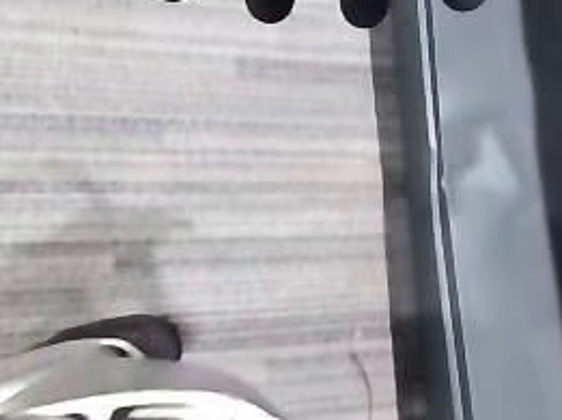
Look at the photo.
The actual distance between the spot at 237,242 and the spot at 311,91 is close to 0.166 m.
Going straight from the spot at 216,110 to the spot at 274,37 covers 0.098 m.
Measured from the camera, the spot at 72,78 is 0.598 m away.
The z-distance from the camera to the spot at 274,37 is 0.644 m.
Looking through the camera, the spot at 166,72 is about 0.617 m away.
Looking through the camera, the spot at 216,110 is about 0.621 m away.
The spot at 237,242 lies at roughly 0.606 m from the camera.
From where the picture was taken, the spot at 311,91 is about 0.643 m away.
